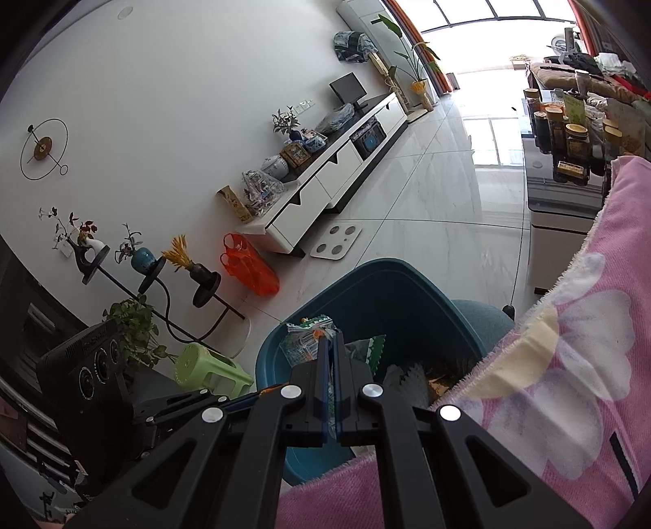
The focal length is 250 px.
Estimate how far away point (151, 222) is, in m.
1.212
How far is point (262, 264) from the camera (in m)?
1.466
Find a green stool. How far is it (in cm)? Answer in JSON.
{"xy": [197, 362], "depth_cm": 97.2}
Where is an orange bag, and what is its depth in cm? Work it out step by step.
Location: (243, 261)
Opposite edges: (235, 277), (260, 256)
Span in the image = √((260 - 235)² + (277 - 256)²) = 33 px
Real span ≈ 19.1 cm
Distance = focal length × real span / span in the image = 250 × 19.1 / 33 = 144.7 cm
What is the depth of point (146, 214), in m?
1.178
